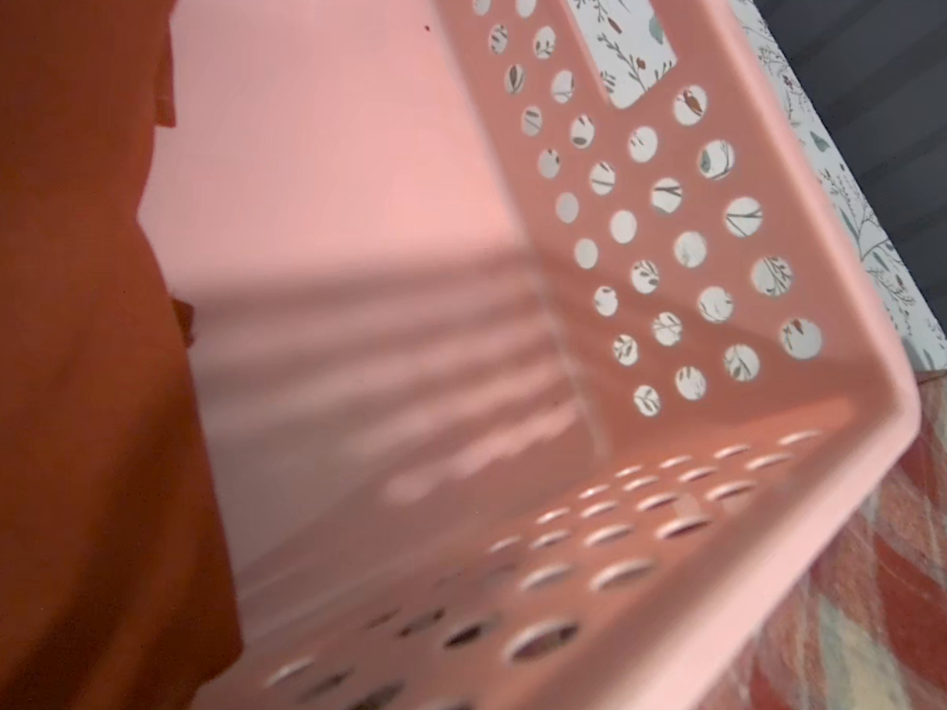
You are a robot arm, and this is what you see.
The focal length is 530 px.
how far is the plaid at x=901, y=679 off the gripper centerline, left or right?
Answer: It's 0.150 m to the right.
How far forward is the plaid at x=901, y=679, measured from the fingertips along where the gripper points?
Answer: About 0.060 m, forward only.
image from the wrist: is it up or down to get on the plaid at x=901, y=679
Answer: Down in the wrist-cam view.
